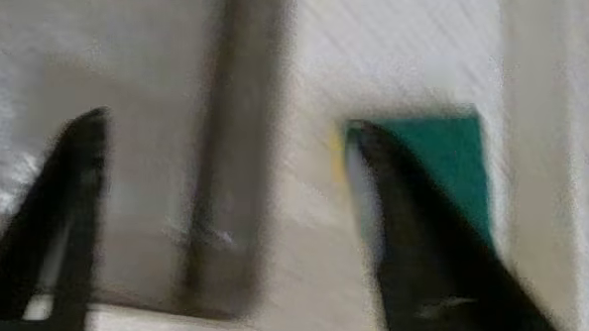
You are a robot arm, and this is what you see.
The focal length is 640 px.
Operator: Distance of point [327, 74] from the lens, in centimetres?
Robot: 28.9 cm
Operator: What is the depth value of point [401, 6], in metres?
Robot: 0.310 m
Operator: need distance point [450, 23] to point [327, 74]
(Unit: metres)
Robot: 0.068 m
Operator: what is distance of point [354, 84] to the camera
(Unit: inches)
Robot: 11.5 in
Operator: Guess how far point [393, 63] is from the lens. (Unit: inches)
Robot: 11.8 in
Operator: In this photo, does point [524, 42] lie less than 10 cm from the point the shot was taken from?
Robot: No
